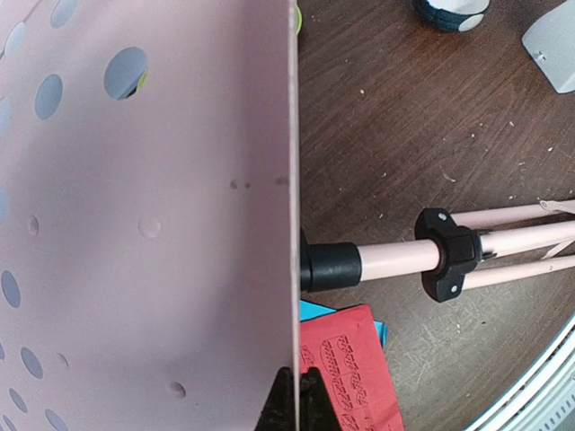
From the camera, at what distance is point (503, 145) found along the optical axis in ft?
1.033

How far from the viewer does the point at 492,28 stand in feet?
1.076

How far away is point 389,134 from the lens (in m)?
0.343

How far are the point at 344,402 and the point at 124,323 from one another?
292 mm

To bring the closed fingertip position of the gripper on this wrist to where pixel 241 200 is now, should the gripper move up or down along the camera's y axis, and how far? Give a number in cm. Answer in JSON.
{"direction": "up", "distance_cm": 6.3}

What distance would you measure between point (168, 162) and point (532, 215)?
0.303 m

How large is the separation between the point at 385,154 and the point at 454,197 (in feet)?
0.317

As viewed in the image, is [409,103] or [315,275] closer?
[315,275]

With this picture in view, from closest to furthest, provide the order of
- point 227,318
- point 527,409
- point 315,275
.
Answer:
point 227,318 < point 315,275 < point 527,409

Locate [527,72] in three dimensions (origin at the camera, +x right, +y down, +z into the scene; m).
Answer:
(0.340, -0.223, 0.313)

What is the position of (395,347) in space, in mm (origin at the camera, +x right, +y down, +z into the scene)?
(116, 141, 318)

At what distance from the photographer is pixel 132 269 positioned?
0.125 meters

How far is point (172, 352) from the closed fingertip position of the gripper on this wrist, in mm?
64

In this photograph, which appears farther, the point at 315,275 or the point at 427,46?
the point at 427,46

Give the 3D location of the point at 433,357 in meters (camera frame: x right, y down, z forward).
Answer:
(0.163, 0.157, 0.308)

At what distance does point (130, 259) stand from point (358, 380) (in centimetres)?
29.5

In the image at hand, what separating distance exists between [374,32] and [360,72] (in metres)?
0.076

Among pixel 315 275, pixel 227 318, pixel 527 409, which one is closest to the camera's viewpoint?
pixel 227 318

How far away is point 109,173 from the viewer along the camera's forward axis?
0.129m

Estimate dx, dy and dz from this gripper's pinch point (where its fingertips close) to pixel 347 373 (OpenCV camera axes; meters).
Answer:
(0.059, 0.121, 0.228)

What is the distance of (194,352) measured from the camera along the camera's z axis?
0.119m

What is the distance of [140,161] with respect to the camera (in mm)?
127

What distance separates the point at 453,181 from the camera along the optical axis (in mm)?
324

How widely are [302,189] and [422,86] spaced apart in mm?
208

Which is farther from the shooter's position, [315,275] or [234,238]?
[315,275]

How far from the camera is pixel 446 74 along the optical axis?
0.336 m

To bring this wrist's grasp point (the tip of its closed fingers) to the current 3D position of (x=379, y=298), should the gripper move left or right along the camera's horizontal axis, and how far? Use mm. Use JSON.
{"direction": "right", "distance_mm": 94}
